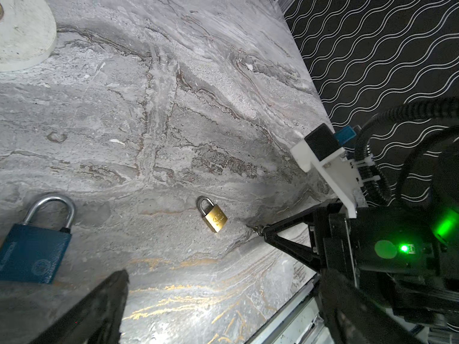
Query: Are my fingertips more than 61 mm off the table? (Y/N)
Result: Y.
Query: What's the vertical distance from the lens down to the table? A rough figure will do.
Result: 224 mm.
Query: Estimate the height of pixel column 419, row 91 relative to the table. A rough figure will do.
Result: 190 mm.
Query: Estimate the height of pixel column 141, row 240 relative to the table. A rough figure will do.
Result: 0 mm.
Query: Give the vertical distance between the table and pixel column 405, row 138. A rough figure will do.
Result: 129 mm.
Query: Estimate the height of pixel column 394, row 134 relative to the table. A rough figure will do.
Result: 113 mm.
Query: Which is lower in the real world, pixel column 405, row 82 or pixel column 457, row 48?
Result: Pixel column 405, row 82.
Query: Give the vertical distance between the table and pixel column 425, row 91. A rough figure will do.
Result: 199 mm.
